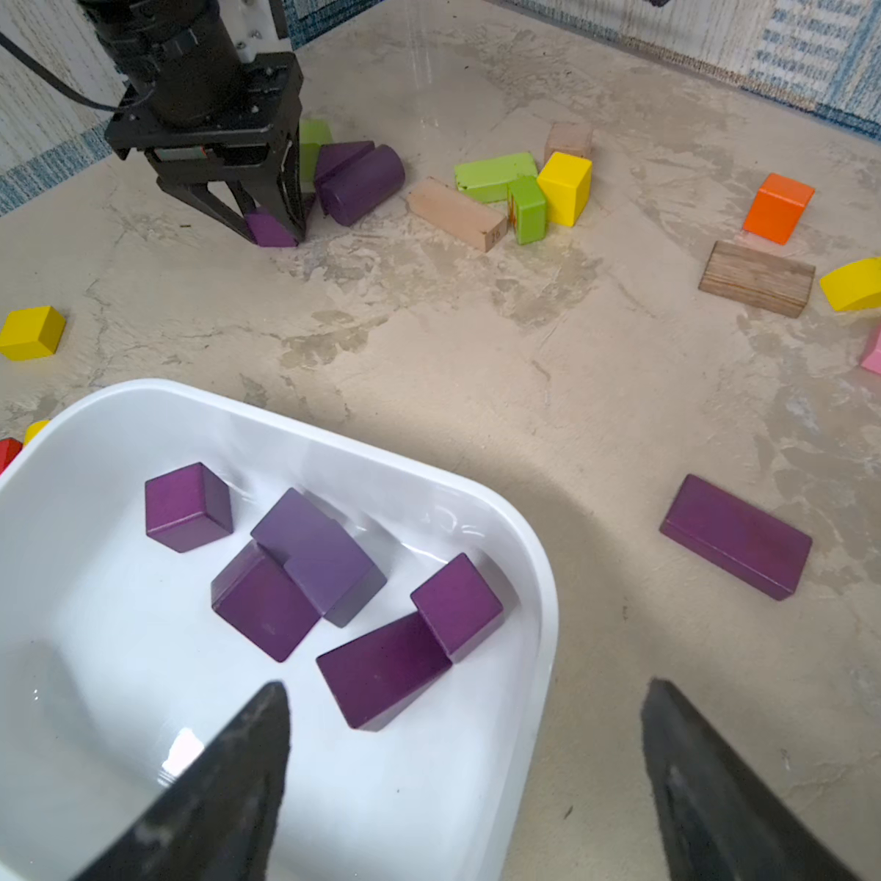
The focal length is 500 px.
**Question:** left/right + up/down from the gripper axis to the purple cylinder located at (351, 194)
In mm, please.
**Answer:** 87 mm left, 75 mm up

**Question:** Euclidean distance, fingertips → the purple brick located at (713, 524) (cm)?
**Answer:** ~18 cm

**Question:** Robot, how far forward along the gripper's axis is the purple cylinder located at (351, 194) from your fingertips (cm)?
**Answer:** ~33 cm

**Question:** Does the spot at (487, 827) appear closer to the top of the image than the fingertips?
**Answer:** no

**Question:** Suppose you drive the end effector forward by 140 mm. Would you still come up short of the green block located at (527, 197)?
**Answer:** yes

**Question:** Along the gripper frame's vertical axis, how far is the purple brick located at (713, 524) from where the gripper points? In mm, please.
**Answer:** 51 mm down

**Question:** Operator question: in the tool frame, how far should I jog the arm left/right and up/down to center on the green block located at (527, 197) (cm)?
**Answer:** 4 cm right, 7 cm up

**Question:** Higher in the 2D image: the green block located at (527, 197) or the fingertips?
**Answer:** the green block located at (527, 197)

